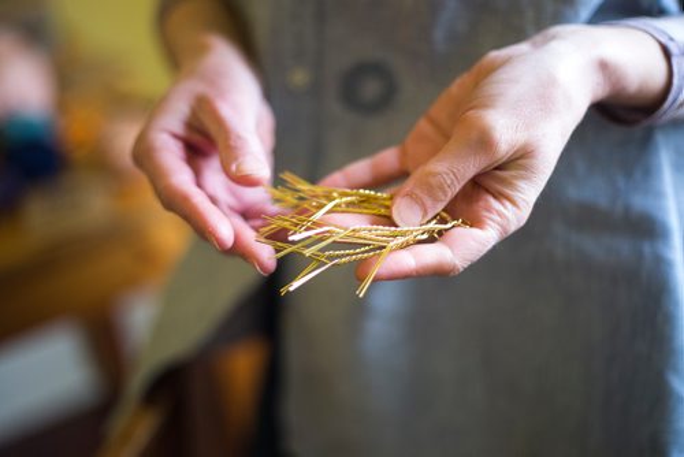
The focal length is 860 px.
**Question:** depth of the shirt button at (368, 88)
Use m. Just the number.
**Answer:** 0.421

**Question:** Estimate depth: the spot at (439, 8). Use m. Just the number.
**Answer:** 0.387

**Question:** Please tell me the depth of the spot at (627, 240) as seen from the camera. Use m. Just the number.
**Answer:** 0.374

**Question:** If you measured from the camera, would the spot at (508, 137) or the spot at (602, 10) be closer?
**Answer:** spot at (508, 137)

**Question:** Distance between the shirt button at (368, 88) and the spot at (439, 8) please
Use m. Just the number.
**Answer:** 0.055

**Question:** Between the spot at (508, 137) and the spot at (602, 10), what's the distance (m)? Just the number.
**Answer:** 0.097

